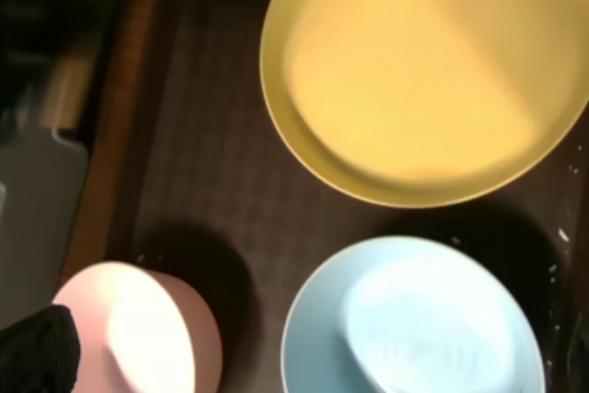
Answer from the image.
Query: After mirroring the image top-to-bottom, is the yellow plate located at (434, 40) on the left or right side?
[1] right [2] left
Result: [1]
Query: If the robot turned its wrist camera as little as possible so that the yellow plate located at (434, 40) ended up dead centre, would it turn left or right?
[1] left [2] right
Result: [2]
